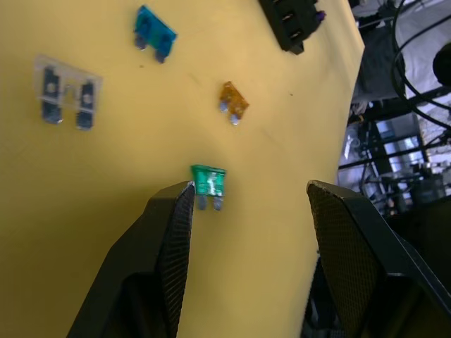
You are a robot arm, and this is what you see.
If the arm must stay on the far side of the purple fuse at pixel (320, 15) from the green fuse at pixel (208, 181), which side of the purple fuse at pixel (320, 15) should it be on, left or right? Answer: right
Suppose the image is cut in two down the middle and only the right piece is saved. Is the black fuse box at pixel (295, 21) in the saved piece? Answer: yes
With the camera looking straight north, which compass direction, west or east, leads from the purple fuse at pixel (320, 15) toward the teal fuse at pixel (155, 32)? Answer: west
